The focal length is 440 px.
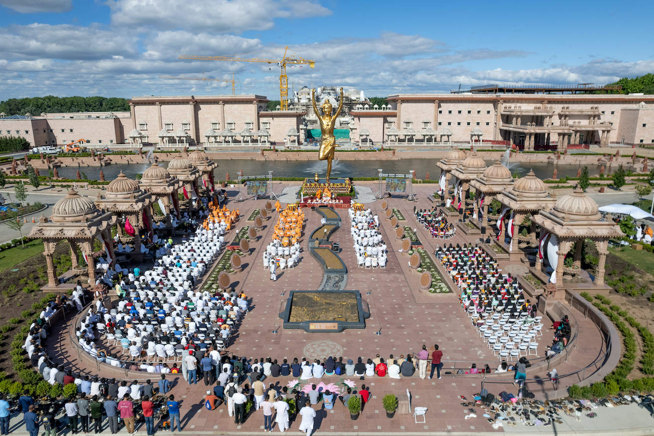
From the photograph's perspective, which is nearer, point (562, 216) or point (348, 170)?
point (562, 216)

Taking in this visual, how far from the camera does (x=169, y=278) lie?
23078mm

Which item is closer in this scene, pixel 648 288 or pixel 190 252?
pixel 648 288

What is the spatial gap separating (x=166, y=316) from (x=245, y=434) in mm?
7387

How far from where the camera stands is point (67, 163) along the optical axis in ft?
253

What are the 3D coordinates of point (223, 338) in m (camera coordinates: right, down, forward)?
(-4.15, 4.81, 17.39)

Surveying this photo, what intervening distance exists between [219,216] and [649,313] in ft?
92.8

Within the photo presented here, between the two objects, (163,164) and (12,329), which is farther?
(163,164)

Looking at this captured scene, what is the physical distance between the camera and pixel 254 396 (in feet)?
45.3

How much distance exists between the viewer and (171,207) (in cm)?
3459

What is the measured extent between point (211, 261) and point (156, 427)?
48.0 ft

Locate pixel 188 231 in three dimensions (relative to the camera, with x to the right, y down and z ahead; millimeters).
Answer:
(-10273, 1029, 32375)

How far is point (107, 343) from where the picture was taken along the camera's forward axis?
17.8 metres

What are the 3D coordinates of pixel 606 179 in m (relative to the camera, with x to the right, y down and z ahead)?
(33.37, -4.53, 51.88)

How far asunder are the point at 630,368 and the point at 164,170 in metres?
31.8

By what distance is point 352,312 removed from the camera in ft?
65.0

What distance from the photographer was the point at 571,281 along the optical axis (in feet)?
73.0

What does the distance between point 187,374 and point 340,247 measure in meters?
15.7

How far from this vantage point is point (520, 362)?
14672 millimetres

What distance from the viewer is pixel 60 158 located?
3044 inches

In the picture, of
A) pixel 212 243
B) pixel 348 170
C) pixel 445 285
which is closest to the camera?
pixel 445 285

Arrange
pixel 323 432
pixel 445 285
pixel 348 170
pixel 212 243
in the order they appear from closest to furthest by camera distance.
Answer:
pixel 323 432
pixel 445 285
pixel 212 243
pixel 348 170

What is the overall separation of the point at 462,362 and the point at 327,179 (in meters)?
29.5
